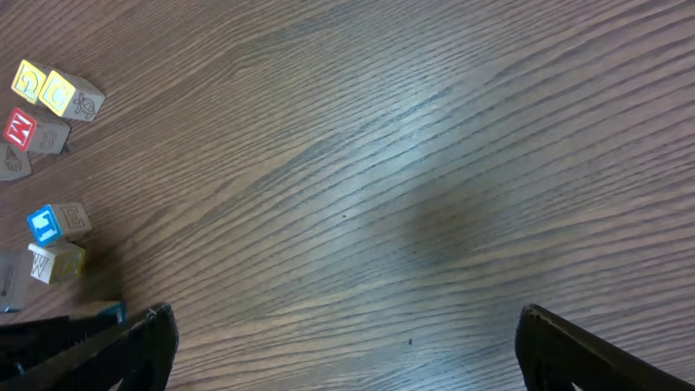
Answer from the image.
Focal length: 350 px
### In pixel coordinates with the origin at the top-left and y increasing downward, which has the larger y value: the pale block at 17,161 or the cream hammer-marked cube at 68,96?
the pale block

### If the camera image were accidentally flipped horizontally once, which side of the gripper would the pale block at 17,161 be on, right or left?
right

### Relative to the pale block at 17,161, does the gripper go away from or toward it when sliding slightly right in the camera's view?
away from

